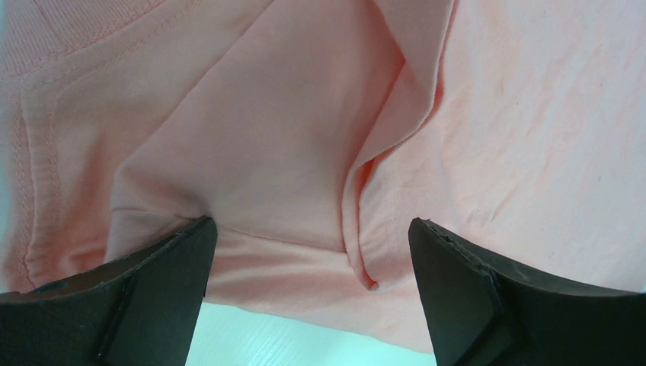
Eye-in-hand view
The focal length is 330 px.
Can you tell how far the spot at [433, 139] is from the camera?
approx. 18.3 cm
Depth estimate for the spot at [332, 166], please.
approx. 16.4 cm
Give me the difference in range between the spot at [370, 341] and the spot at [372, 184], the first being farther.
approx. 7.1 cm
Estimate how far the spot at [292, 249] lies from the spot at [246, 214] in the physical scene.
approx. 3.5 cm
